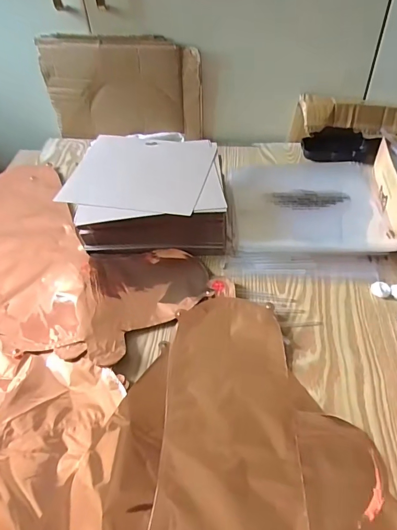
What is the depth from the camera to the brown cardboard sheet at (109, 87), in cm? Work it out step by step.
Edge pixels: (45, 86), (202, 87)
Actual size across the view ≈ 28.4 cm
Size in pixels = √((202 - 45)² + (87 - 86)²) = 157 px
Focal length ≈ 380 px
Depth = focal length × actual size / size in pixels = 380 × 28.4 / 157 = 68.7 cm
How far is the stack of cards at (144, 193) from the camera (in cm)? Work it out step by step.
Edge pixels: (56, 195), (209, 194)
Actual size across the view ≈ 22.4 cm
Size in pixels = √((209 - 56)² + (195 - 194)²) = 153 px
Depth = focal length × actual size / size in pixels = 380 × 22.4 / 153 = 55.6 cm
